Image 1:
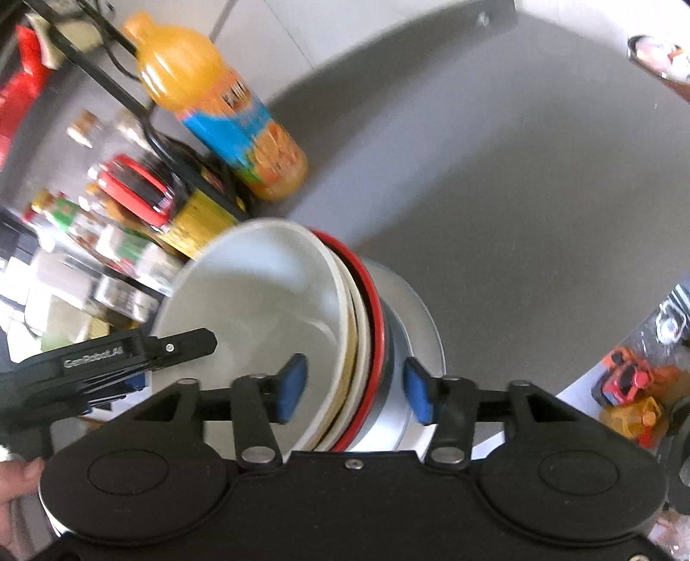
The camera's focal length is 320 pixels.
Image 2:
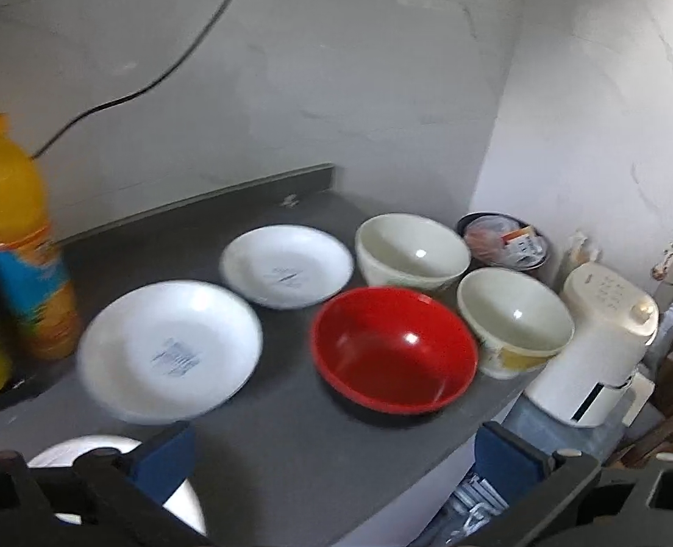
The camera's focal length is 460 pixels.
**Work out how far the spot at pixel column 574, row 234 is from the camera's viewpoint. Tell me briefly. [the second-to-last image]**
Approximately 23.8 cm.

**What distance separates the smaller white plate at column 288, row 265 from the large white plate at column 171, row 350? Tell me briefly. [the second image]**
Estimated: 22.5 cm.

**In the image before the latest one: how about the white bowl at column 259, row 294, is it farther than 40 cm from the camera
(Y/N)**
N

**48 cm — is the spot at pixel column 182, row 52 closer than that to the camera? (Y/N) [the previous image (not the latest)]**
Y

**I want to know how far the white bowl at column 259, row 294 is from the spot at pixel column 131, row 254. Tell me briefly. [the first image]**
Roughly 29.5 cm.

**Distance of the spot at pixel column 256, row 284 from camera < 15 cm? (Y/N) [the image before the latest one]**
N

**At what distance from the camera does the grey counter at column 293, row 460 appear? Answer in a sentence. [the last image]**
I'd say 42.4 cm.

